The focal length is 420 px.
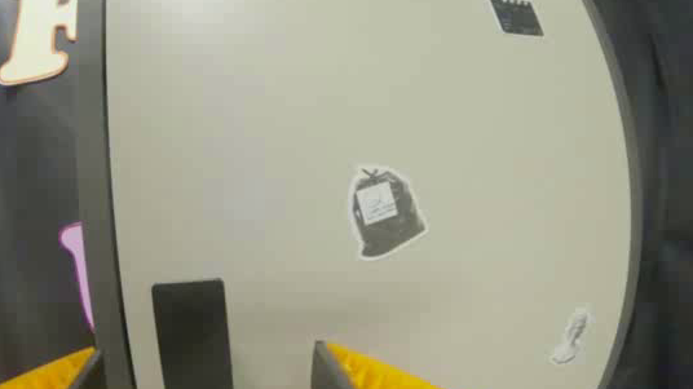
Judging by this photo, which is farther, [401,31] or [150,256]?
[401,31]

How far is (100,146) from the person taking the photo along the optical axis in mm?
158

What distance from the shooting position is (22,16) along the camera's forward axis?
60.9 centimetres

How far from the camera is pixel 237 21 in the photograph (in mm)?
181

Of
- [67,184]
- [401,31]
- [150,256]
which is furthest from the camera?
[67,184]

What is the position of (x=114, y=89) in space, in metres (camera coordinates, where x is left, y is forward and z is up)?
(0.101, 0.163, 0.055)

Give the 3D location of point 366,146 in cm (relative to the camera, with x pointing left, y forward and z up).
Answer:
(-1.0, 19.3, 2.5)

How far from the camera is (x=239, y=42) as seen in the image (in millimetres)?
180

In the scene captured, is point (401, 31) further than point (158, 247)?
Yes

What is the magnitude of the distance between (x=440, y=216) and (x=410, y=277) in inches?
1.38

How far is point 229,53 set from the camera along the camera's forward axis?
17.9 cm

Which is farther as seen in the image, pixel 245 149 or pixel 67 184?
pixel 67 184

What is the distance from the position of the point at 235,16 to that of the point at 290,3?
0.028m

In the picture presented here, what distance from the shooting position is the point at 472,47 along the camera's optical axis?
214 mm

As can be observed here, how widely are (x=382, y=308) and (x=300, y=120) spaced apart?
0.342 feet

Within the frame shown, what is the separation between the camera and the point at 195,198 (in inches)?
6.76

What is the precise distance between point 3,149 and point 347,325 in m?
0.742

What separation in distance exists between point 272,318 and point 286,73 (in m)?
0.131

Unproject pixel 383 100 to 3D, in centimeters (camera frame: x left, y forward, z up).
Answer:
(-1.9, 19.7, 5.0)

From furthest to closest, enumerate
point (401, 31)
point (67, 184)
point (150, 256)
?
point (67, 184) > point (401, 31) > point (150, 256)

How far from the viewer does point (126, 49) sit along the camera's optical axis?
165 mm

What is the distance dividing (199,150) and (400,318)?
128mm

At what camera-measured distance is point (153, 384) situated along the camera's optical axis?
0.531 ft
